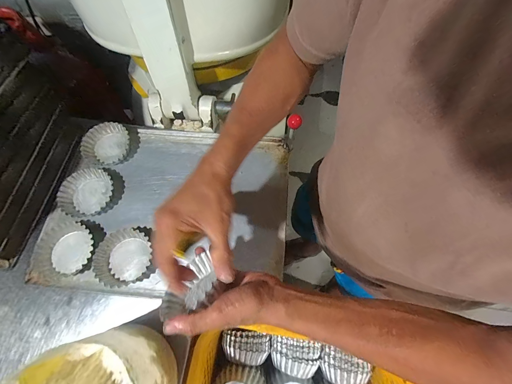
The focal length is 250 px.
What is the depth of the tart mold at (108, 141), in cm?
53.3
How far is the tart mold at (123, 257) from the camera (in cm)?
44.6
